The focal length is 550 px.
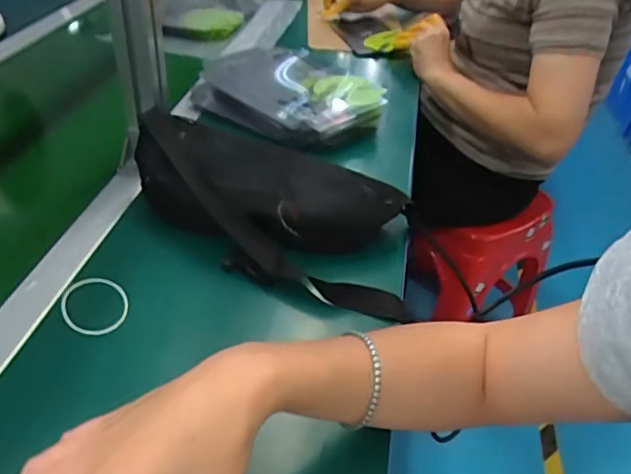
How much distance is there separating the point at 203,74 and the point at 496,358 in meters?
0.525

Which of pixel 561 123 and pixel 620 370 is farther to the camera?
pixel 561 123

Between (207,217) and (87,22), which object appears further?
(87,22)

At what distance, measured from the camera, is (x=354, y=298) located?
1.627ft

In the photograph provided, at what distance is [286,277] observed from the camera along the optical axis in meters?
0.514

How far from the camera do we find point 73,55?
84.5 cm

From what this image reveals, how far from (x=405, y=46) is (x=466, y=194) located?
0.904 ft

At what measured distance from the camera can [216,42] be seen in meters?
0.901

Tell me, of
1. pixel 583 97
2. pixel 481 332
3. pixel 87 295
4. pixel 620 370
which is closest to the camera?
pixel 620 370

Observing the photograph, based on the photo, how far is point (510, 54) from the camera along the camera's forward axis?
0.871m

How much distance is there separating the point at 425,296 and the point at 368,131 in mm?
706

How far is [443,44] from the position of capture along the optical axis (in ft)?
2.963

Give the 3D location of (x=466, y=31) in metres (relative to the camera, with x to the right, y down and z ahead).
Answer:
(0.254, -0.346, 0.918)

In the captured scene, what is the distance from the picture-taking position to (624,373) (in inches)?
11.17

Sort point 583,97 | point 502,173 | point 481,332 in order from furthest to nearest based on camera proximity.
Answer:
point 502,173
point 583,97
point 481,332

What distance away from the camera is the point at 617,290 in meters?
0.294

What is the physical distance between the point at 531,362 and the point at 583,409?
0.138 ft

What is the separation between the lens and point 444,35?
897 millimetres

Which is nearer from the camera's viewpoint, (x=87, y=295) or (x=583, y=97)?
(x=87, y=295)

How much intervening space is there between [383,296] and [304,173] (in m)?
0.157

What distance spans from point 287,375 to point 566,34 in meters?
0.659

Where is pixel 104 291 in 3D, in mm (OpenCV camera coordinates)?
(-184, 47, 476)

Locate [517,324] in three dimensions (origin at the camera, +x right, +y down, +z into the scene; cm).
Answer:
(14.1, 6.1, 38.1)
